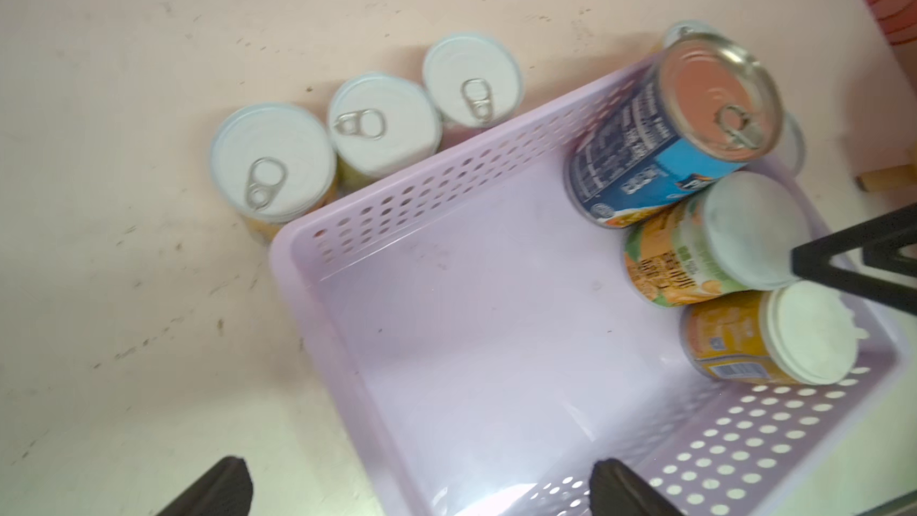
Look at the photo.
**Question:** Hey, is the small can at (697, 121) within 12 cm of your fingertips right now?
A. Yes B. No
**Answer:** B

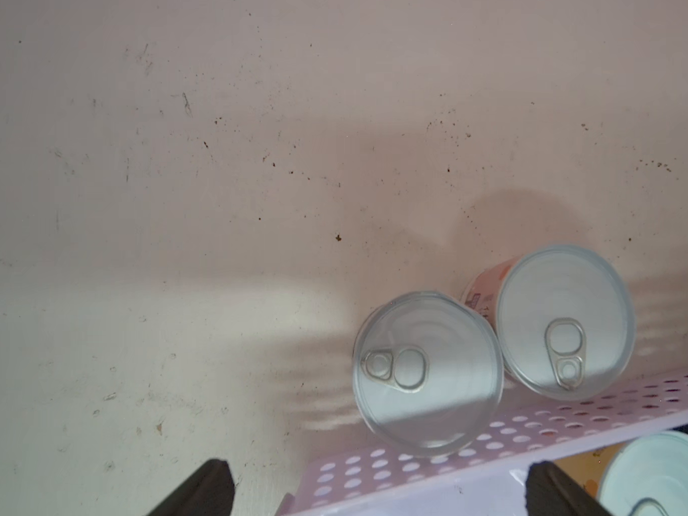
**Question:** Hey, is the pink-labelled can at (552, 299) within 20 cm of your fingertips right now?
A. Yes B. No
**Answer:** A

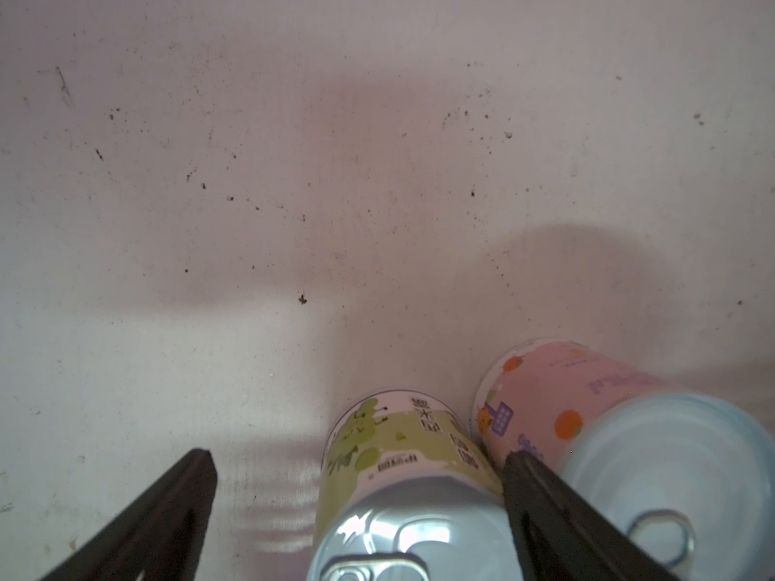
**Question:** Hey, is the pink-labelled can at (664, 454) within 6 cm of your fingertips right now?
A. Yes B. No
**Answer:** B

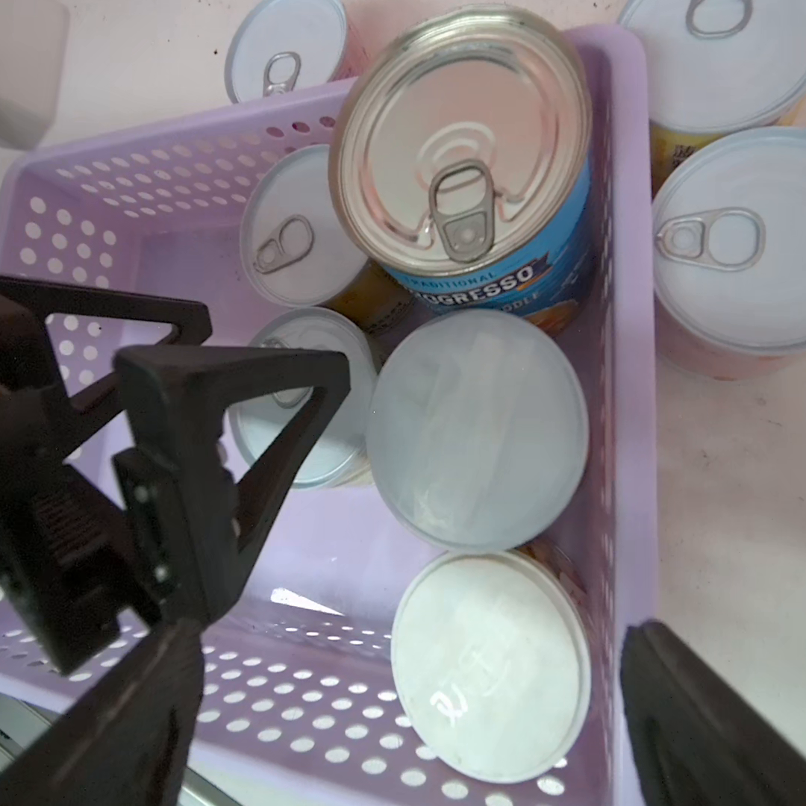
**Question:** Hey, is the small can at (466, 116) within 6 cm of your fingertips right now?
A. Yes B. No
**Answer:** B

